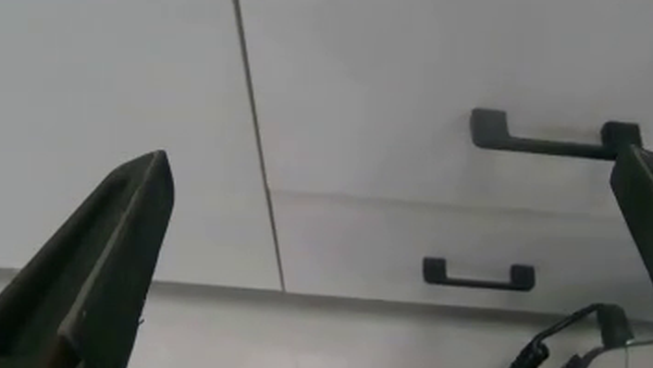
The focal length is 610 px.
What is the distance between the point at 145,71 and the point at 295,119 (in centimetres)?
9.7

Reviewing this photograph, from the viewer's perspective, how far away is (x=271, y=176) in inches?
17.97

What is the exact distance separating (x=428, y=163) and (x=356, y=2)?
144 mm

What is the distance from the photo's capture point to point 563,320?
0.62 m

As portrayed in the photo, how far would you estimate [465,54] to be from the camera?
337mm

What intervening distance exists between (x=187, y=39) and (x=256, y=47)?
0.04 metres

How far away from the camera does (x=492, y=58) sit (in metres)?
0.34

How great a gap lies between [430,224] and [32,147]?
1.022 feet

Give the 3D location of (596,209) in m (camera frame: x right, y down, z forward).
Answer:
(0.204, 0.019, 0.449)

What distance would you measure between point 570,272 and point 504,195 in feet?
0.47

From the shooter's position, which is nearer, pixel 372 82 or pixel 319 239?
pixel 372 82

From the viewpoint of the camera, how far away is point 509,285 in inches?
21.67

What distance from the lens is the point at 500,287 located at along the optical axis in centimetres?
55.0

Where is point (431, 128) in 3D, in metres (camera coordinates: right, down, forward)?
(0.068, -0.036, 0.390)

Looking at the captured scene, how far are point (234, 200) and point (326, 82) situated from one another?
0.16m

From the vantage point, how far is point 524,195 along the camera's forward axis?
44.2cm

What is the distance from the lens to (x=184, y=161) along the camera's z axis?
1.485 ft

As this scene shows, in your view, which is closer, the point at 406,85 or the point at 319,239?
the point at 406,85

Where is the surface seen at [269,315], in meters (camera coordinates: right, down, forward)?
(-0.069, 0.154, 0.710)

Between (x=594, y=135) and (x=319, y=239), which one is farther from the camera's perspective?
(x=319, y=239)

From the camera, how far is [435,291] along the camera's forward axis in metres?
0.59
